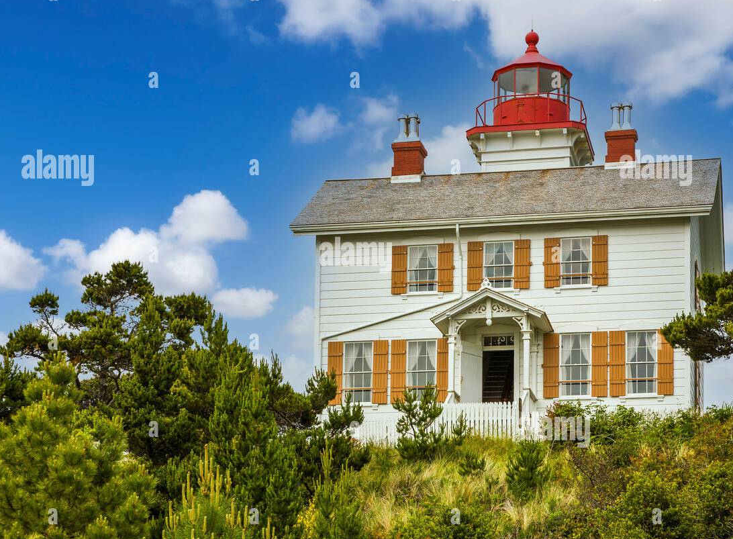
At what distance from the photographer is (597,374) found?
23.7 meters

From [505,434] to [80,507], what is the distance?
409 inches

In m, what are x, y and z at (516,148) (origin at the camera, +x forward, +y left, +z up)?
(31.46, -4.59, 3.71)

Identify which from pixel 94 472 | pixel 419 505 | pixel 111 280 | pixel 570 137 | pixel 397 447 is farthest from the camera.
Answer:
pixel 570 137

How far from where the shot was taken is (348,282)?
2576 cm

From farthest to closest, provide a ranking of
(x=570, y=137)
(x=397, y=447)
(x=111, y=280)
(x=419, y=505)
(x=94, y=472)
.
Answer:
(x=570, y=137) > (x=111, y=280) > (x=397, y=447) > (x=419, y=505) > (x=94, y=472)

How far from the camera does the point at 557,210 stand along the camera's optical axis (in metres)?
24.6

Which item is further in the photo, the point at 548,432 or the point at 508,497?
the point at 548,432

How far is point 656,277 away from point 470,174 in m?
6.54

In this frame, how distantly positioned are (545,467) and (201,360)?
236 inches

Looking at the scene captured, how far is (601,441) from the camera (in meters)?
19.9

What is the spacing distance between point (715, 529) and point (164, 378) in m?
9.02

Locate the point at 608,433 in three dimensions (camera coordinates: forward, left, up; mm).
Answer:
(20531, -4846, -3294)

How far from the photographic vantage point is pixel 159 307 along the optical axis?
73.1ft

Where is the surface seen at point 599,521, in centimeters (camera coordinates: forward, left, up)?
(1376, -313, -338)

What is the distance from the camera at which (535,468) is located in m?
16.1

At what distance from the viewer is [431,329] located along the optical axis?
81.7 ft

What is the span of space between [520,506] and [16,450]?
287 inches

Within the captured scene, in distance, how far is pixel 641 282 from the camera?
24.0m

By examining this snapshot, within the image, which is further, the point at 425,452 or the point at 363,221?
the point at 363,221

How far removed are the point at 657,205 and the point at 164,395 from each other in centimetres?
1266

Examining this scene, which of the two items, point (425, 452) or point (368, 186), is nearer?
point (425, 452)

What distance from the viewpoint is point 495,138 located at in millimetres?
31615
